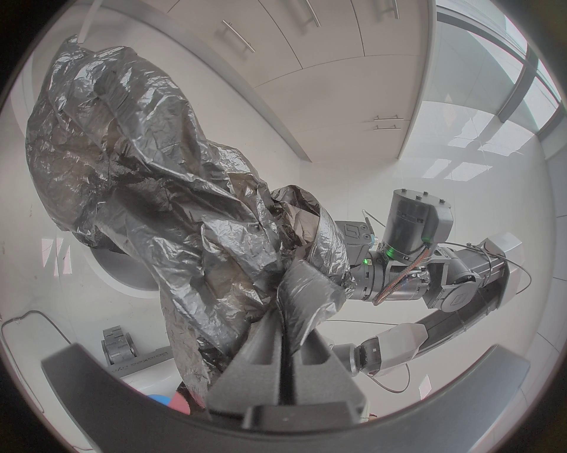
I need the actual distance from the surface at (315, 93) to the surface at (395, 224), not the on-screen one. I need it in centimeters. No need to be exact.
68 centimeters
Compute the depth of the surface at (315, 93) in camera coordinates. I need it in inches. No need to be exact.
20 inches
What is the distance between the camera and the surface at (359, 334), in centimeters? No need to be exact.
92 centimeters
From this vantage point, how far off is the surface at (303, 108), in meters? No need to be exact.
0.61 meters
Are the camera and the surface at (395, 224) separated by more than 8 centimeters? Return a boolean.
true
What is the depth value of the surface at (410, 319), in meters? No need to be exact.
0.77 meters
